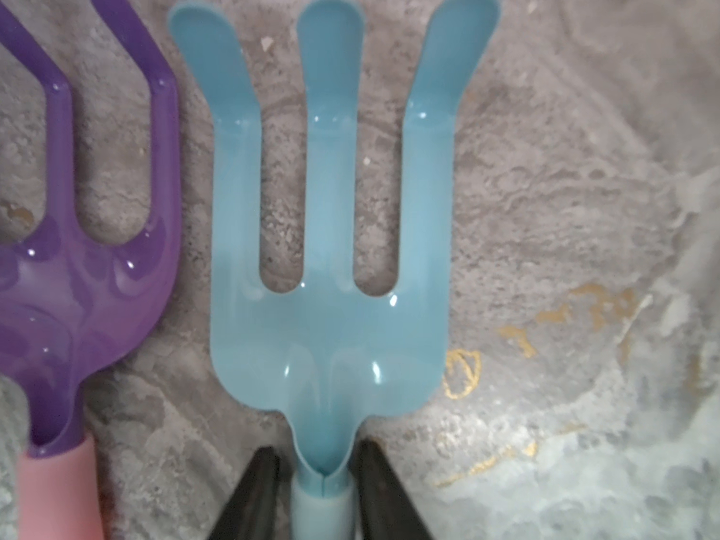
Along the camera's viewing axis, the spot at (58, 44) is 8.0 cm out.
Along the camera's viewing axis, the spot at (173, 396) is 8.9 cm out.
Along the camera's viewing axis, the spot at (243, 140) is 8.5 cm out.
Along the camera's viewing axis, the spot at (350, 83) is 8.5 cm out.
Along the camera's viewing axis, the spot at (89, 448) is 8.2 cm out.
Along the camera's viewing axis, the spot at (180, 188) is 8.6 cm out.
